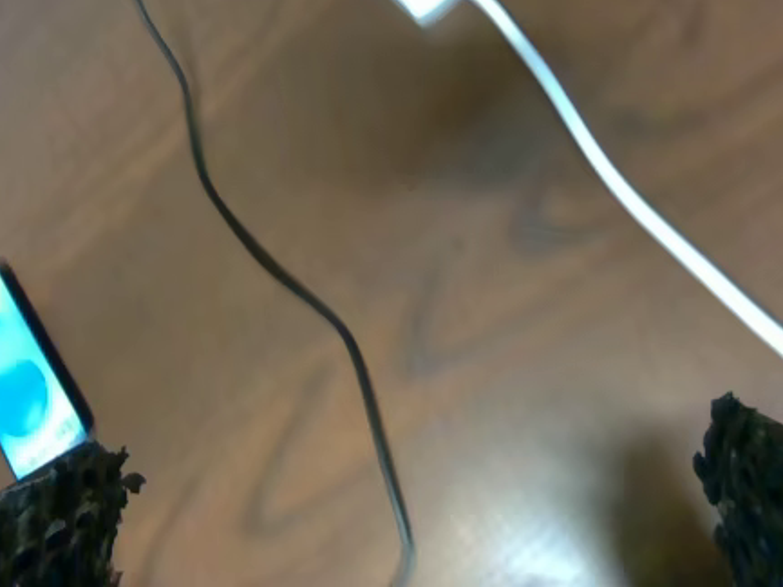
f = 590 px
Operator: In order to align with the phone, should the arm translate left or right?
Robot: left
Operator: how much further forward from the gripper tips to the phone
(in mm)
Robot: 256 millimeters
